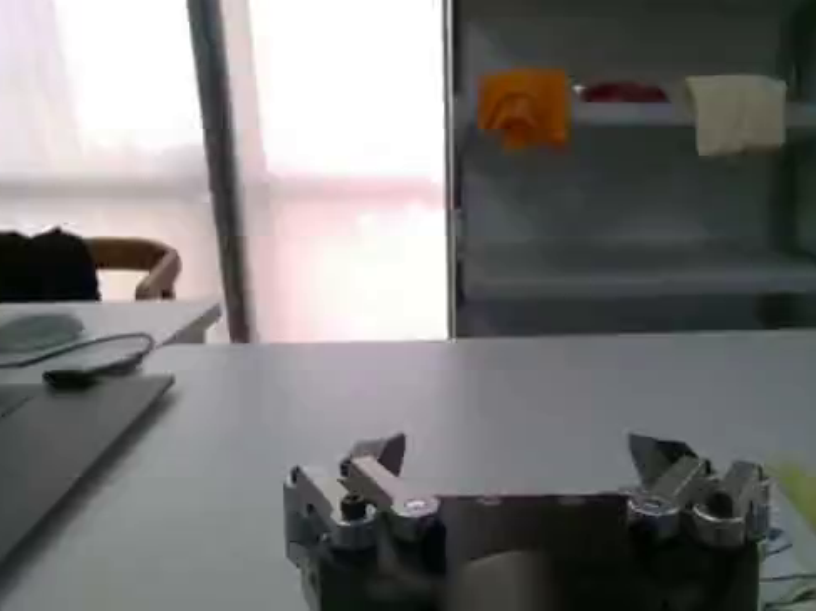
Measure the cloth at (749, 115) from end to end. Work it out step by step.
Real size ~ 19.3 cm
Endpoints: (696, 115), (785, 115)
Size in the image = 785 - 696 = 89 px
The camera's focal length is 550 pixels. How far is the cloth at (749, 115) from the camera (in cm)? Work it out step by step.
Distance = focal length * real size / size in the image = 550 * 19.3 / 89 = 119.3 cm
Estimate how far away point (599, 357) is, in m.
0.588
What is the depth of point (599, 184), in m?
1.516
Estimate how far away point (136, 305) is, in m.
0.775
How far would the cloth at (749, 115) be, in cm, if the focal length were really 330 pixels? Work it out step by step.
Distance = focal length * real size / size in the image = 330 * 19.3 / 89 = 71.6 cm
